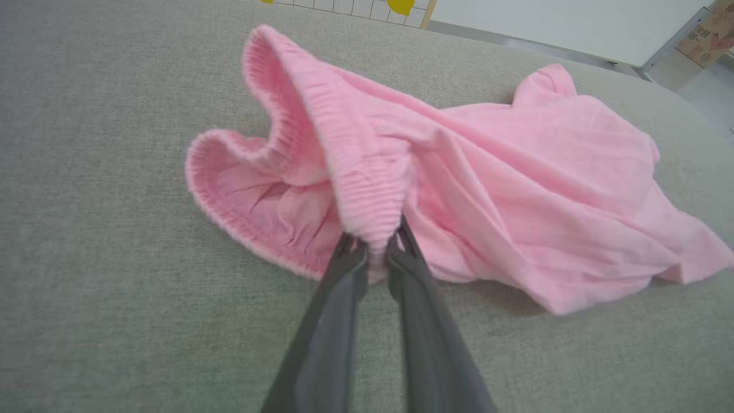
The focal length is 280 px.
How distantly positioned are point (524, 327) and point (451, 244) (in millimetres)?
75

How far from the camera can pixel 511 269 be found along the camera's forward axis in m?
0.109

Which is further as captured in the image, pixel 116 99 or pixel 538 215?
pixel 116 99

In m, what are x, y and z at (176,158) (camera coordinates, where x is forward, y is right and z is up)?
(0.142, -0.098, 0.019)

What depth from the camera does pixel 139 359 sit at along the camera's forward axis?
99 mm

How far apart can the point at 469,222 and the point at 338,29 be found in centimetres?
22.8

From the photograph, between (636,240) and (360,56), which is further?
(360,56)

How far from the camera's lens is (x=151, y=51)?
18.0cm

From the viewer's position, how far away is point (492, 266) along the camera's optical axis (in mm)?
112

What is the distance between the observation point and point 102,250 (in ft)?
0.372

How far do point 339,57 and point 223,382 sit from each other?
219mm

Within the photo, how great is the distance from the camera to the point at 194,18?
216 mm

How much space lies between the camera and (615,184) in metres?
0.145

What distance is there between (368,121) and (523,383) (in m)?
0.140

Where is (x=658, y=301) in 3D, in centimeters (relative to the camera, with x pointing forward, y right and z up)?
(17.1, 18.9, -7.0)

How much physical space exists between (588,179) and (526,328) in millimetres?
84

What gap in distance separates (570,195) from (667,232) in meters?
0.062

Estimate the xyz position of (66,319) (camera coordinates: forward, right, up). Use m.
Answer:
(0.099, -0.115, -0.048)

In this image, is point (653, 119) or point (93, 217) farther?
point (653, 119)

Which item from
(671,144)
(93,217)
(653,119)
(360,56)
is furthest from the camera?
(653,119)

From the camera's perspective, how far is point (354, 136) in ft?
0.300

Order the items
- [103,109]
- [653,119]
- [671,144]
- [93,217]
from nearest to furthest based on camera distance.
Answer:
[93,217] → [103,109] → [671,144] → [653,119]

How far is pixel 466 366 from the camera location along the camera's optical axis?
5.3cm
